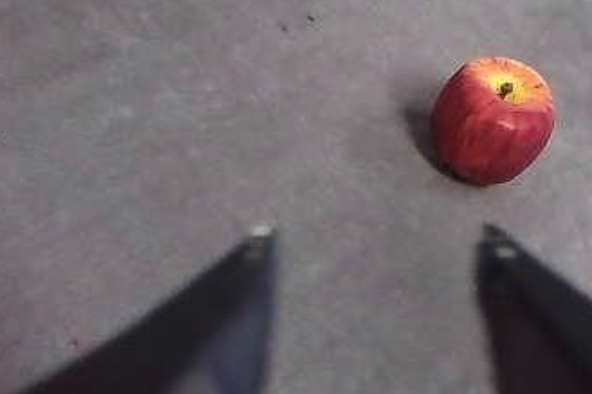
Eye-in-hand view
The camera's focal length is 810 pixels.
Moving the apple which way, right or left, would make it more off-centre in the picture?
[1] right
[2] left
[1]
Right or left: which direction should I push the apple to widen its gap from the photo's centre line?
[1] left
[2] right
[2]
